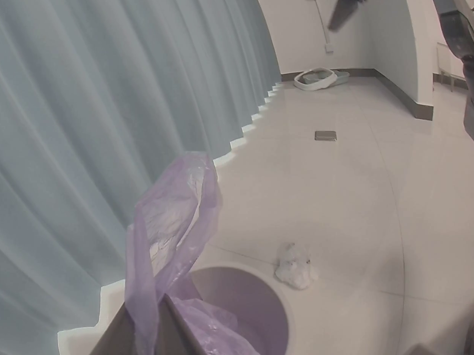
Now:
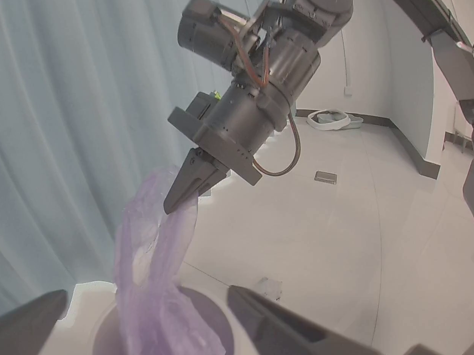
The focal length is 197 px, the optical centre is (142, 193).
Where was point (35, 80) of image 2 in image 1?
[21, 86]
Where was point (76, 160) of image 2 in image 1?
[78, 161]
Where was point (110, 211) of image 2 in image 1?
[122, 207]
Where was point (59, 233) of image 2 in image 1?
[75, 238]
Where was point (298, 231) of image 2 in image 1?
[310, 192]
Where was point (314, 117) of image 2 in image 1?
[300, 79]
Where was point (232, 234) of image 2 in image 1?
[246, 207]
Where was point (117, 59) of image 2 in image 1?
[99, 52]
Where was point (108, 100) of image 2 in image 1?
[99, 94]
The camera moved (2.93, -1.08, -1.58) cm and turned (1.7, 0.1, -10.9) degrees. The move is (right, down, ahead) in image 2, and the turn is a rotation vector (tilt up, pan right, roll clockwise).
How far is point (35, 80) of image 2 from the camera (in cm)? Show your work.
Match in image 1: (21, 86)
Lens distortion: too large to triangulate
Estimated depth ≈ 38.7 cm
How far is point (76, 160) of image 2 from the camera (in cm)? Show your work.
Match in image 1: (78, 161)
Lens distortion: small
Without the rotation = (78, 161) rotated by (-1.7, -0.1, 10.9) degrees = (85, 155)
Disparity in x = 85 - 76 = 9 px, too small to triangulate
Estimated depth ≈ 53.0 cm
